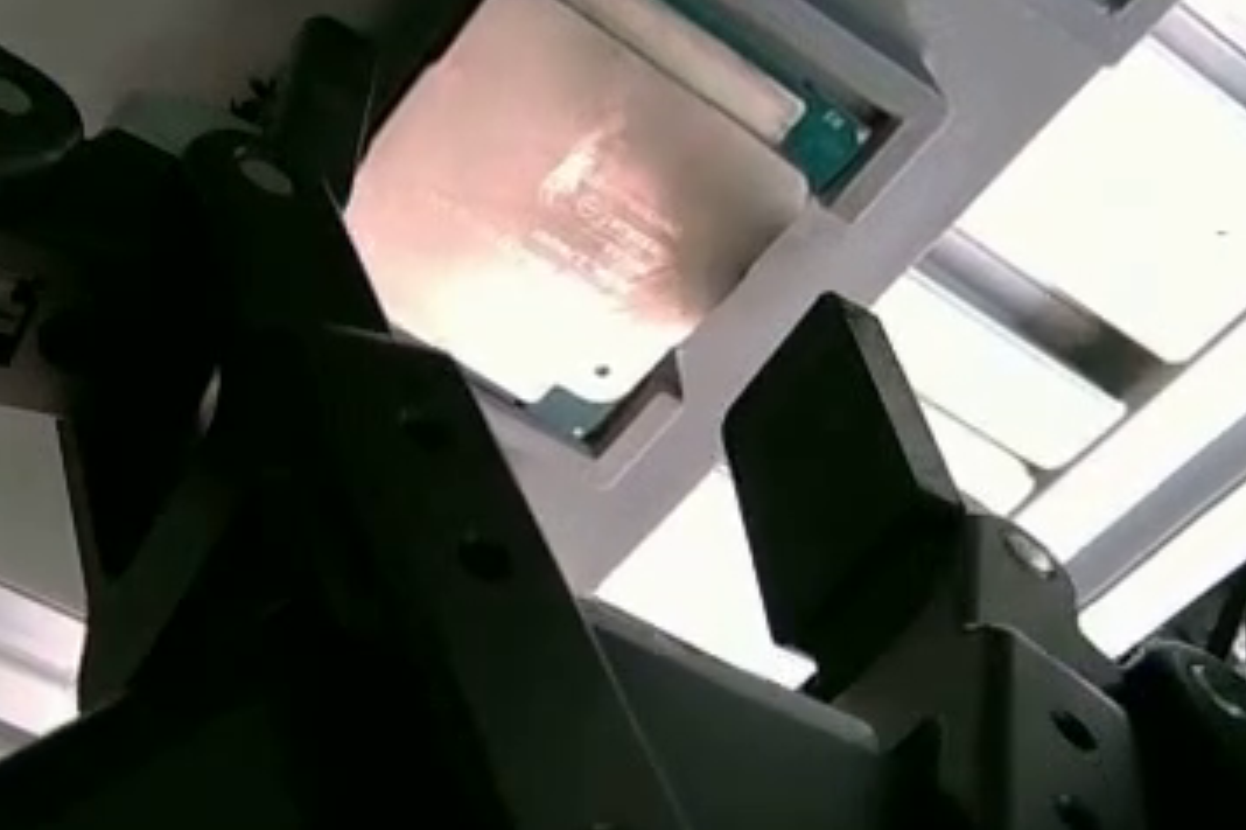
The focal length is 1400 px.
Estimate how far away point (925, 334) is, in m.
0.187
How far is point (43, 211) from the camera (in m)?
0.103
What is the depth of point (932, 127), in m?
0.148
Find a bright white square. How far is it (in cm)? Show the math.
Pixel: (1160, 204)
Edge pixels: (1088, 307), (1240, 111)
Apparent span = √((1240 − 1088)² + (307 − 111)²) = 248 px
True span ≈ 3.1 cm
Depth = focal length × true span / apparent span = 1400 × 3.1 / 248 = 17.5 cm
